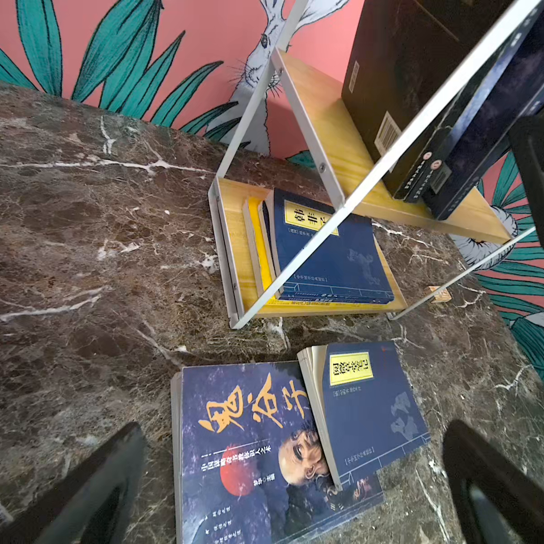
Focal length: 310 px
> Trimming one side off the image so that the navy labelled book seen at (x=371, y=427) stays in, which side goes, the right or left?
left
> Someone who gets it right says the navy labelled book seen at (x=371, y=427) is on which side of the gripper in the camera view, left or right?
right
